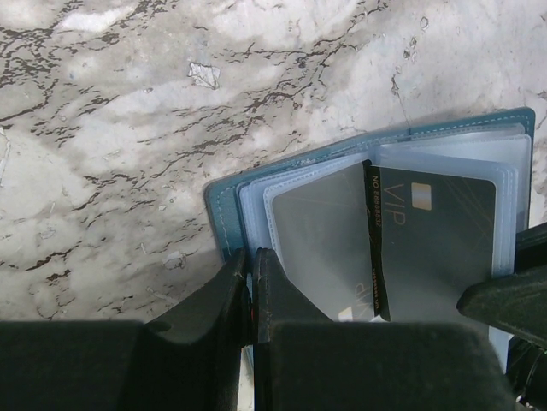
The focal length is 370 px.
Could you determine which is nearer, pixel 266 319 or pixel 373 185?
pixel 266 319

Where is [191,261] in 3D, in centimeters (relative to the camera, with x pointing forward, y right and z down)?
(14.4, -3.2, 2.2)

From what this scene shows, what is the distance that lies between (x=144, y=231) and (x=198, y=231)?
0.068 ft

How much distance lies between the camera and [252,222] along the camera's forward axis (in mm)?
146

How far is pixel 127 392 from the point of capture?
30 millimetres

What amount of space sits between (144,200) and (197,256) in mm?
30

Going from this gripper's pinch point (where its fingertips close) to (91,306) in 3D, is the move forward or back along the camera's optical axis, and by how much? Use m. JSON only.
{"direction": "back", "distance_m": 0.022}

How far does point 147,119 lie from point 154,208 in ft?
0.101

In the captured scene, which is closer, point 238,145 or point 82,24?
point 82,24

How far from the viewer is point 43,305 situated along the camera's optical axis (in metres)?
0.118

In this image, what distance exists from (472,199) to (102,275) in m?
0.133

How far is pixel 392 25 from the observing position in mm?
174

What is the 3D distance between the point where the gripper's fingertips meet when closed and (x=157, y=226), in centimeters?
3.9

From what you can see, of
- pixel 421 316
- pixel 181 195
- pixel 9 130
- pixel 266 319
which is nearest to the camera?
pixel 266 319

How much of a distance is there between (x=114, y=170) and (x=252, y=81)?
0.060 m

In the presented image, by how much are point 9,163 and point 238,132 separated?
0.075 meters

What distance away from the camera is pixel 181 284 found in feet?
0.470

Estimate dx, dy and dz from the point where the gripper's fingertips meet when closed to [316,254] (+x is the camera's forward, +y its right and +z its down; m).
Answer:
(0.015, 0.028, 0.001)

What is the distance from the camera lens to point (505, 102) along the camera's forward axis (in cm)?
23.9

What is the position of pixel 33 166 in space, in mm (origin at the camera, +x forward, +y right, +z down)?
(109, -72, -12)

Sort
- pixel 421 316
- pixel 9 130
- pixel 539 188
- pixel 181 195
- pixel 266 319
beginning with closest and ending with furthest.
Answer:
pixel 266 319, pixel 9 130, pixel 181 195, pixel 421 316, pixel 539 188

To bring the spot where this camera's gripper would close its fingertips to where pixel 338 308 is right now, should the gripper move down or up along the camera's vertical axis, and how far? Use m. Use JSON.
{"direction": "down", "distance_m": 0.029}

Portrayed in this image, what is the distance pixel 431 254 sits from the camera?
155 mm

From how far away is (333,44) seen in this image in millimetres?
158

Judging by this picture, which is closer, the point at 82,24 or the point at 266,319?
the point at 266,319

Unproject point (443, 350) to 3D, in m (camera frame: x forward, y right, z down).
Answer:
(0.032, 0.015, 0.013)

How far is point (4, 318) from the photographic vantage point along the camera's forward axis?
113mm
